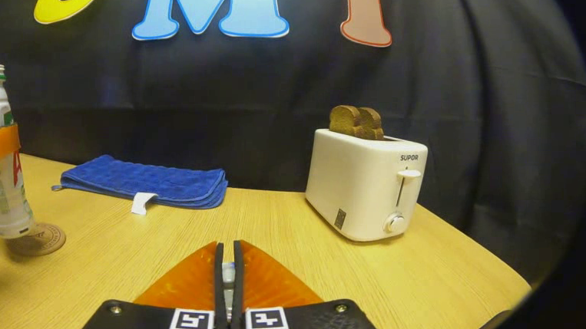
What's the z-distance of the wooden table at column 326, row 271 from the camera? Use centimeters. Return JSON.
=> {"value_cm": 27.9}
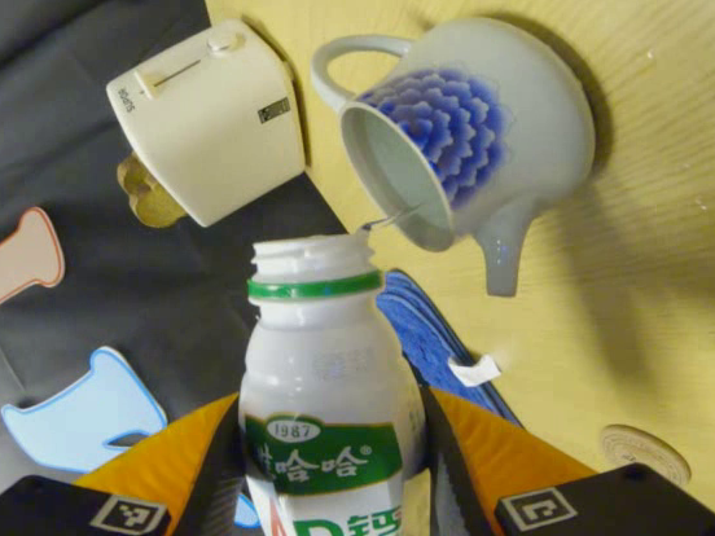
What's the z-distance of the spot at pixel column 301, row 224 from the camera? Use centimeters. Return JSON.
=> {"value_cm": 54.2}
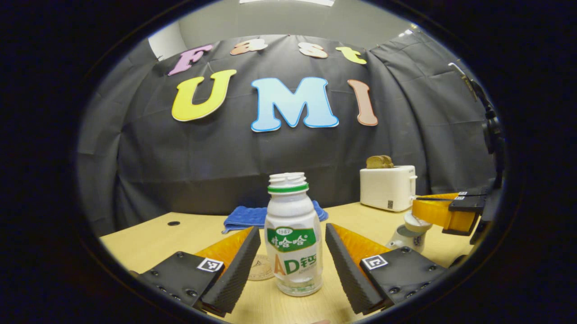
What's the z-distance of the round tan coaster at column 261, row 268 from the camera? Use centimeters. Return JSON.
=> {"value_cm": 20.4}
